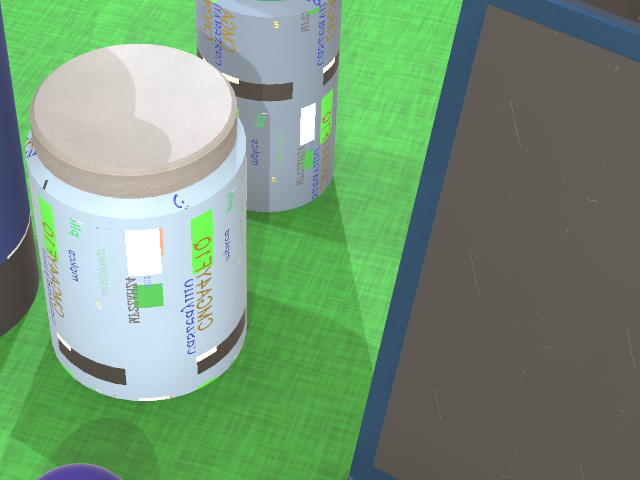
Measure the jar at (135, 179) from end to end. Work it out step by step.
Real span ≈ 14.7 cm
Opposite edges: (134, 44), (138, 400)
Apparent span = √((138 - 134)² + (400 - 44)²) = 356 px
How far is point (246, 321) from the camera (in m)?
0.642
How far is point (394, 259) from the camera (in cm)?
69.1
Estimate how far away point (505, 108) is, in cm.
48.9
